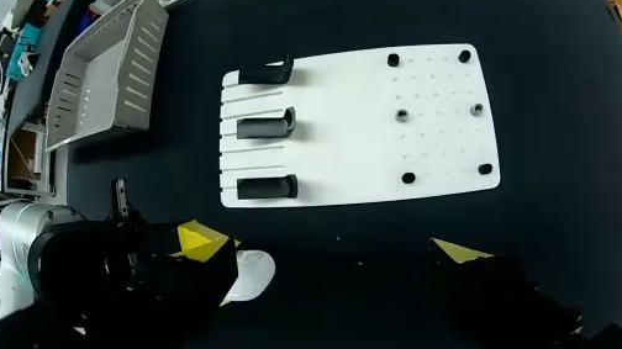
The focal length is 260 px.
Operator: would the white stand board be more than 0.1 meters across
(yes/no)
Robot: Yes
